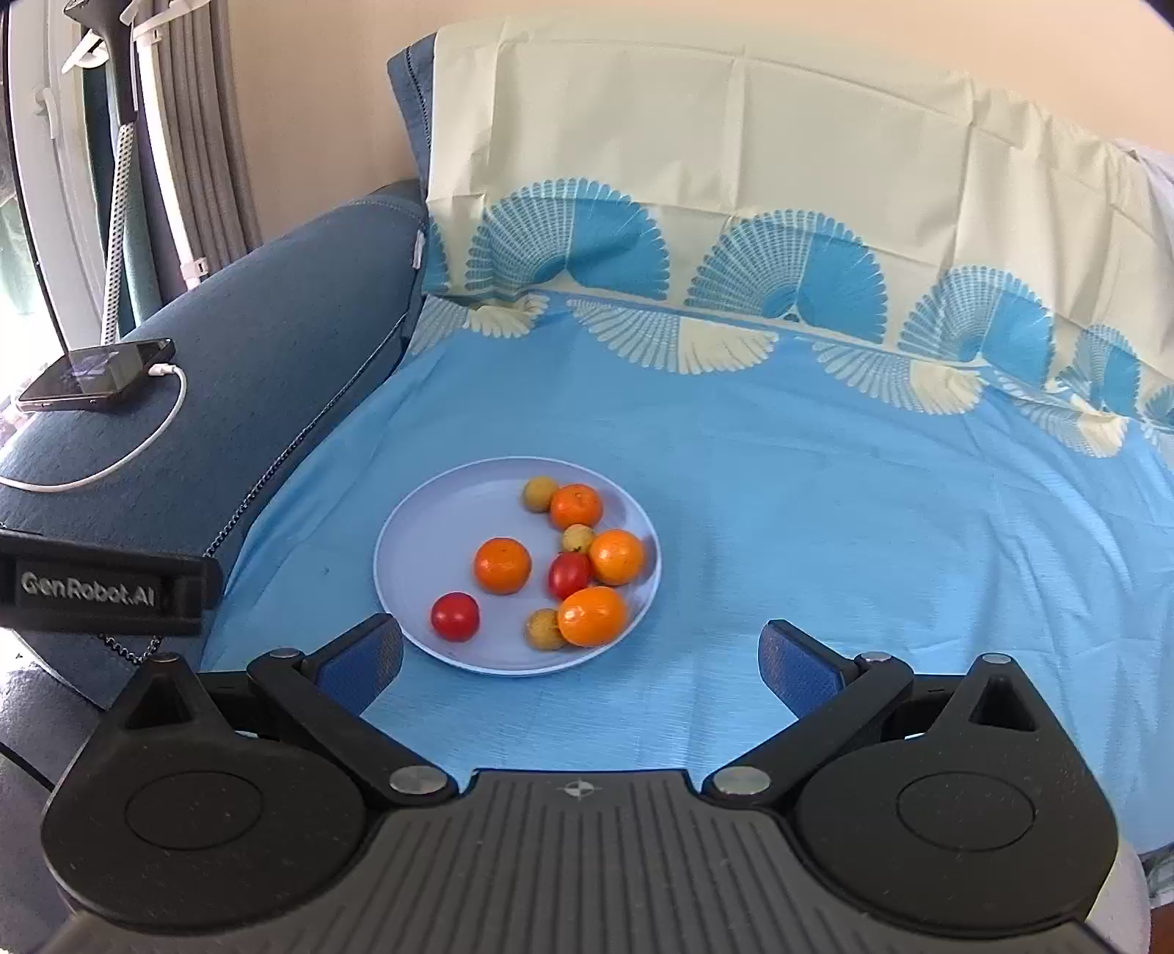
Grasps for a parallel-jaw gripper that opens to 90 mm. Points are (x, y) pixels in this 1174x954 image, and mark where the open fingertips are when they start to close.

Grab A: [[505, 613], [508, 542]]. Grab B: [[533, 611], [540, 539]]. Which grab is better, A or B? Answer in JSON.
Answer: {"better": "A", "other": "slips"}

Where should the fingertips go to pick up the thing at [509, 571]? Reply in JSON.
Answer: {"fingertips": [[462, 582], [545, 569]]}

